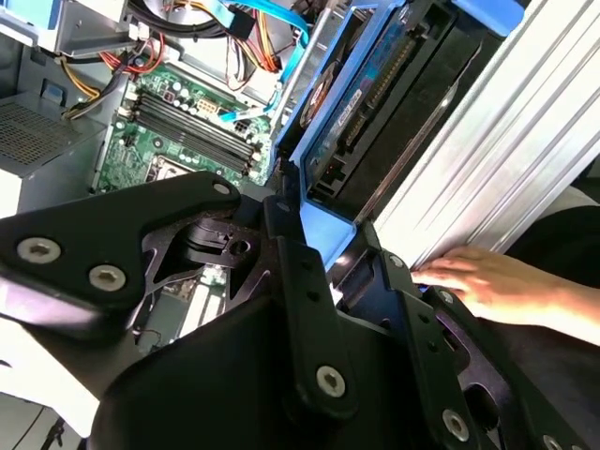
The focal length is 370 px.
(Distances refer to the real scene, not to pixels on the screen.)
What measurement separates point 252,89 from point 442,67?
309 millimetres

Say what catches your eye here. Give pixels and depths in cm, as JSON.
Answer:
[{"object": "blue rail", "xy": [329, 239], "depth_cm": 14.3}]

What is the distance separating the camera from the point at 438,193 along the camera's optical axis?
0.463 m

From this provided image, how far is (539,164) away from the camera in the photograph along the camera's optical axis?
1.449ft

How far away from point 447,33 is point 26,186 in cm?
32.7

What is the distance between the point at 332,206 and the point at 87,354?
0.096 meters

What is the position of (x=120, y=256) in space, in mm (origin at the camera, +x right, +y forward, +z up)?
(-34, 71, -6)

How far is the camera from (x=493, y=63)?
38.9 cm

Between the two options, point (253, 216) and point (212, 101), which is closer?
point (253, 216)

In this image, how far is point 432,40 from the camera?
0.366 ft

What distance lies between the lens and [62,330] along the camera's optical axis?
0.206ft

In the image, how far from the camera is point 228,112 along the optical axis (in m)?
0.356

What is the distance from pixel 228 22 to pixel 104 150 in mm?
297

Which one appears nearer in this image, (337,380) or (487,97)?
(337,380)

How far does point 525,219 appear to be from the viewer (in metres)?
0.478

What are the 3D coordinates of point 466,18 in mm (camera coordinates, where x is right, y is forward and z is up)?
(50, 109, 61)

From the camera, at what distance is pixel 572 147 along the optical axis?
43.1 cm

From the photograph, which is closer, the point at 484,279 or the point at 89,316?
the point at 89,316
